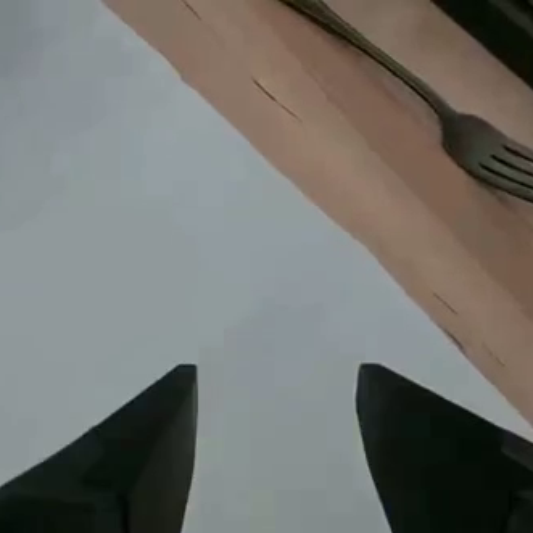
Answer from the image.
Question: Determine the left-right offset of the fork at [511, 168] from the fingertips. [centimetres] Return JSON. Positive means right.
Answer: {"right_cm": 11.1}

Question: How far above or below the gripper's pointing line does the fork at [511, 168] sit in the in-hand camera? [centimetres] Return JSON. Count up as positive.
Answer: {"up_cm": 2.8}

